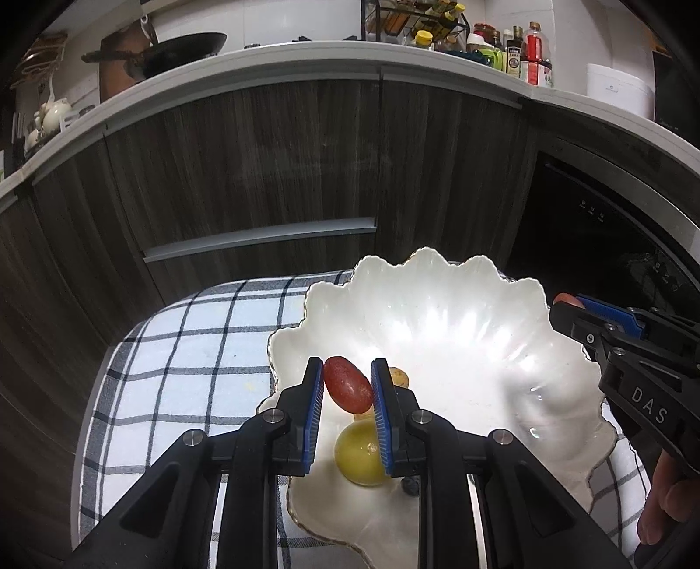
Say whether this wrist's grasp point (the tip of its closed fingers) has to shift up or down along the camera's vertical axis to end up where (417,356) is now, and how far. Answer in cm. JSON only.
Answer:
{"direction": "down", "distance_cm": 2.2}

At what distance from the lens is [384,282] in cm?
26.2

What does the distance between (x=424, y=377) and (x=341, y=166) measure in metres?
0.437

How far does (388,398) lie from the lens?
8.7 cm

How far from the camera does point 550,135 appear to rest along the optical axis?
397 mm

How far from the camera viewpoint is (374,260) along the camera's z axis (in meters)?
0.259

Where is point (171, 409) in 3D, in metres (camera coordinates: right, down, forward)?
(-0.167, 0.106, 0.201)

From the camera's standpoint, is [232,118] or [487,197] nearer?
[232,118]

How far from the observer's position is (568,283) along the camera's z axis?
1.504 ft

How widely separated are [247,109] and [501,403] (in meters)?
0.581

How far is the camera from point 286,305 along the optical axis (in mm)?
308

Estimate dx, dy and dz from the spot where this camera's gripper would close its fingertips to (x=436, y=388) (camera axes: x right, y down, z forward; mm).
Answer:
(81, 47, 92)

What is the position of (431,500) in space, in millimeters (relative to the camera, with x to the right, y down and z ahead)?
(18, 44, 44)

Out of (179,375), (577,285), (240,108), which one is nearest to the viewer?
(179,375)

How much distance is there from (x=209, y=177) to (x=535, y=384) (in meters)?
0.620

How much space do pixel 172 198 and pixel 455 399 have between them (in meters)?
0.614

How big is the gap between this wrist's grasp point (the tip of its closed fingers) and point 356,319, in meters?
0.121

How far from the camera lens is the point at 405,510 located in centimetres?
14.2

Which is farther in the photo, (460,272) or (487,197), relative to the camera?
(487,197)

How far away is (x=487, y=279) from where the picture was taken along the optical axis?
0.831ft

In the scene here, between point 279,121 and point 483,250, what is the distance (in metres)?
0.628

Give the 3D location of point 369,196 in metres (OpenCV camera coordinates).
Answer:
(0.050, -0.219, 0.552)

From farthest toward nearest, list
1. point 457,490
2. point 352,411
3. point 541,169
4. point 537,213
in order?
point 537,213
point 541,169
point 352,411
point 457,490

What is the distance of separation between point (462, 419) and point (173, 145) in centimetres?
63.1

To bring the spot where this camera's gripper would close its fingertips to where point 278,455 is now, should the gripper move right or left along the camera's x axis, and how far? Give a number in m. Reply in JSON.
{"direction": "left", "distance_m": 0.018}

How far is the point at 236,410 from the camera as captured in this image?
0.209m

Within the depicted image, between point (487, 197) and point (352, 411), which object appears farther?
point (487, 197)
